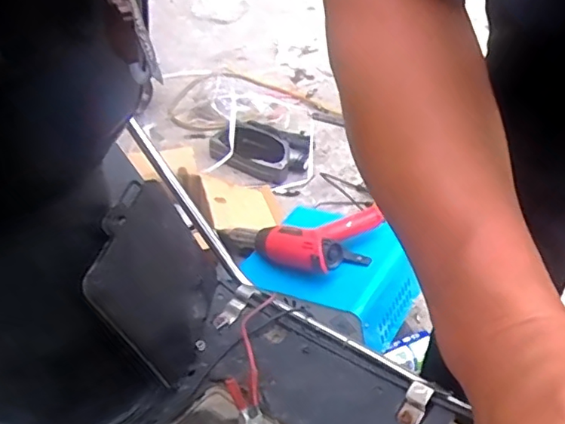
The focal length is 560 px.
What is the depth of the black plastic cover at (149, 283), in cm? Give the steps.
Opposite edges: (132, 182), (173, 387)
Actual size ≈ 25.3 cm
Apparent size = √((173 - 132)² + (387 - 182)²) = 209 px
Distance from the camera = focal length · actual size / apparent size = 560 · 25.3 / 209 = 67.8 cm
